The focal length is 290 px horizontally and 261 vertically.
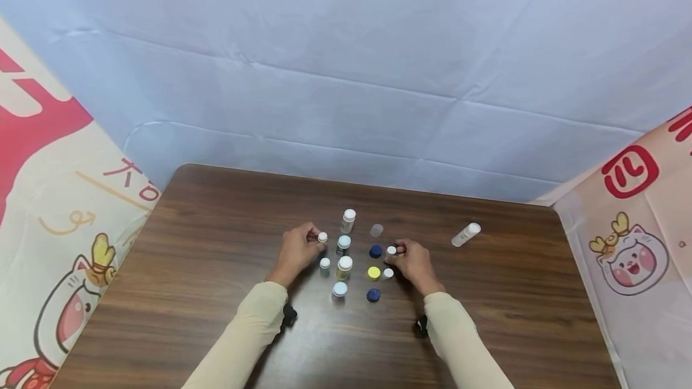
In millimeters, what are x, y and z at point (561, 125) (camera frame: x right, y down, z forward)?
(369, -131, 492)

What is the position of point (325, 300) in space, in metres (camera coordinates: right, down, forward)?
(-0.042, 0.242, 0.609)

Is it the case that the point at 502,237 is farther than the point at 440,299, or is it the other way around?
the point at 502,237

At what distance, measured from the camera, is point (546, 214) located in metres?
0.765

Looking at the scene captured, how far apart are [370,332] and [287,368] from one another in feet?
0.539

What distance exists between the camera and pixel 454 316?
473mm

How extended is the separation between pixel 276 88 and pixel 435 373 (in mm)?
639

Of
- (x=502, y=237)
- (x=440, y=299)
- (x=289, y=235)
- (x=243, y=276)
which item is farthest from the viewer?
(x=502, y=237)

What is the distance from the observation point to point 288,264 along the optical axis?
53.3 centimetres

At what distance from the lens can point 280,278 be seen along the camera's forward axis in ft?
1.699

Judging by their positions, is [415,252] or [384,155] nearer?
[415,252]

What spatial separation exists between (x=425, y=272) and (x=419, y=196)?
0.275 metres

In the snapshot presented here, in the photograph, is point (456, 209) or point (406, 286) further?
point (456, 209)

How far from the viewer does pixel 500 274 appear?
652 millimetres

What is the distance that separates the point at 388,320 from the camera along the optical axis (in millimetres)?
589

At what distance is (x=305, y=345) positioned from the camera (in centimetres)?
56.4

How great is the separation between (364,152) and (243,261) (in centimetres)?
37.2

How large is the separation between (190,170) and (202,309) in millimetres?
397

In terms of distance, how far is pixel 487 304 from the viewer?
60.9cm

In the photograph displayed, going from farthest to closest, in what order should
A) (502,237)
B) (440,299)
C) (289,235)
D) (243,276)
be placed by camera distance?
(502,237)
(243,276)
(289,235)
(440,299)

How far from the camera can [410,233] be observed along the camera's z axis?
2.287 ft

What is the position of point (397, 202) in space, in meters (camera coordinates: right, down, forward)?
(0.132, 0.021, 0.751)

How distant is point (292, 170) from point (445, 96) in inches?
16.44
